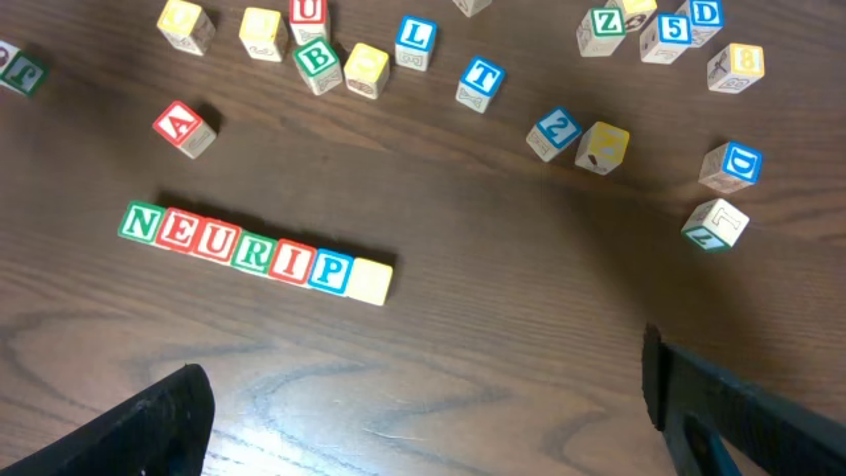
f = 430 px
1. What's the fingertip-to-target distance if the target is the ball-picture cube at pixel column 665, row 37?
Roughly 41.6 centimeters
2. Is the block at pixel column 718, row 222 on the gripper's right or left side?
Right
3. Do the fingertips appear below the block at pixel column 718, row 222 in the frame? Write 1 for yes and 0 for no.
1
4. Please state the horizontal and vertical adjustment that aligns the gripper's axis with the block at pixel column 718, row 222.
24.1 centimeters right and 6.2 centimeters down
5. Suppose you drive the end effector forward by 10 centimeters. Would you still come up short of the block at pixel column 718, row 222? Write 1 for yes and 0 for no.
1
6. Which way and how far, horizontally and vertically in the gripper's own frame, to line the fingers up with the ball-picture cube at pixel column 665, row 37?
21.7 centimeters right and 7.5 centimeters up
